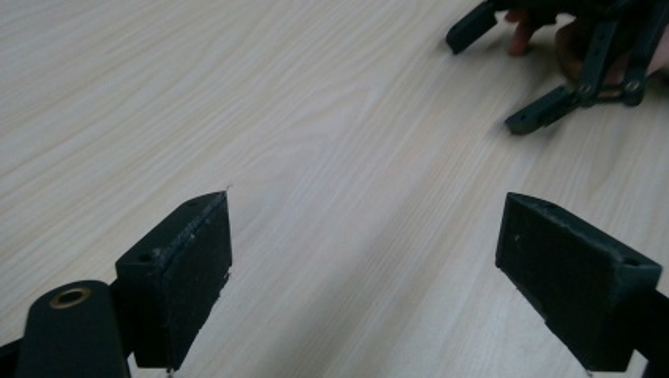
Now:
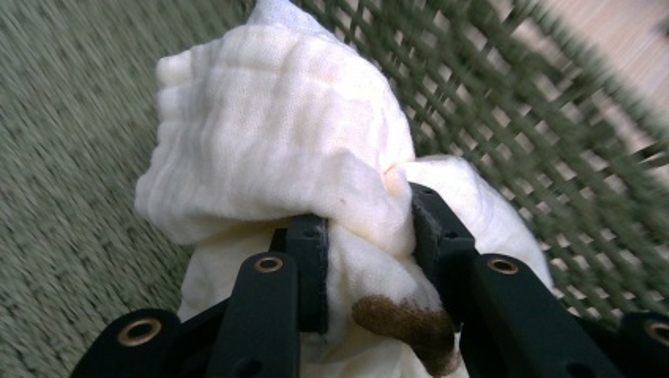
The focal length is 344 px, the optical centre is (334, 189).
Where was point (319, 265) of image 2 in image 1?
on the gripper
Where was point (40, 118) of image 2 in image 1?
out of view
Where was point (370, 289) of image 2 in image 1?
out of view
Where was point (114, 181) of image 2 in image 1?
out of view
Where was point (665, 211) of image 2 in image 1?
out of view
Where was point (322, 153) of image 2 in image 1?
out of view
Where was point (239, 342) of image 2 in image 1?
on the gripper
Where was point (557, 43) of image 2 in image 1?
out of view
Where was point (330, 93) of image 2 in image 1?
out of view
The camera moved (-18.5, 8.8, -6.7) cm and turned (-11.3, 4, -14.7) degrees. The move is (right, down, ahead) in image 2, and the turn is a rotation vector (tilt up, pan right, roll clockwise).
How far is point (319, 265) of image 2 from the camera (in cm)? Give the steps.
In image 1: it moves with the camera, so can't triangulate
Estimated depth ≈ 7.9 cm
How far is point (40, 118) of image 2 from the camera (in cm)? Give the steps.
In image 1: out of view, so can't triangulate
Estimated depth ≈ 17.4 cm
